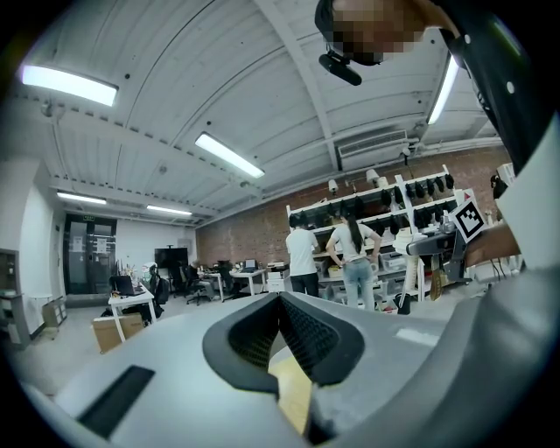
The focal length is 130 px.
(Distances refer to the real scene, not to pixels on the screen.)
<question>Quick check: how far is pixel (275, 112) from pixel (389, 289)? Tell me briefly.</question>
<answer>3.31 m</answer>
<question>closest to cam between pixel (185, 133) and pixel (200, 165)? Tell me briefly.</question>
<answer>That would be pixel (185, 133).</answer>
<question>Straight-line distance, pixel (266, 122) to pixel (200, 165)? Tell me briefly.</question>
<answer>It's about 1.45 m.</answer>
<question>When you look at this picture and think about how far things are from the camera, which would you say is nearer, pixel (275, 112) or pixel (265, 238)? Tell me briefly.</question>
<answer>Pixel (275, 112) is closer.</answer>
<question>Checking: how far is pixel (266, 122) from my camera right now? Tell me briefly.</question>
<answer>1.71 m.</answer>
